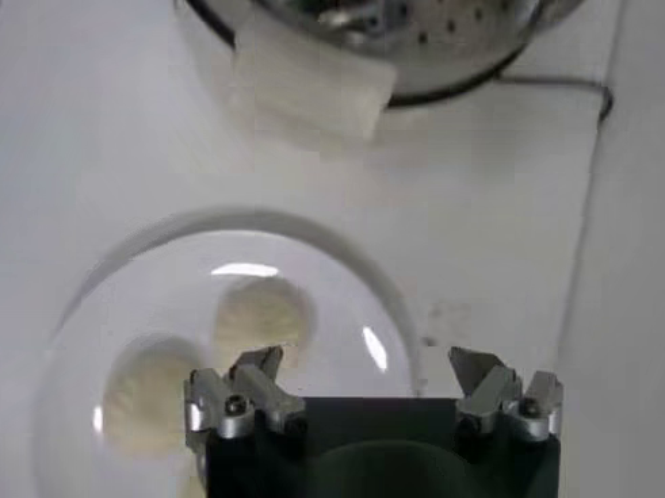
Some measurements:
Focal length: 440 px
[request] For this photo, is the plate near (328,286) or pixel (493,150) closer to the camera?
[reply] plate near (328,286)
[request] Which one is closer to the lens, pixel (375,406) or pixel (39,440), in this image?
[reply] pixel (375,406)
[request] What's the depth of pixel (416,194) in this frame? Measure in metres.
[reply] 0.444
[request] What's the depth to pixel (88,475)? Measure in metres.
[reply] 0.364
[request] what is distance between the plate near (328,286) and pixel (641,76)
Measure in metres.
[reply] 0.416
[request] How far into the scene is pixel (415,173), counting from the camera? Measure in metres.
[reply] 0.445
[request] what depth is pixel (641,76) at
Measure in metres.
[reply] 0.474
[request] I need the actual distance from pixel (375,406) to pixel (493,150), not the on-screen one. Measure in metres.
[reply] 0.375
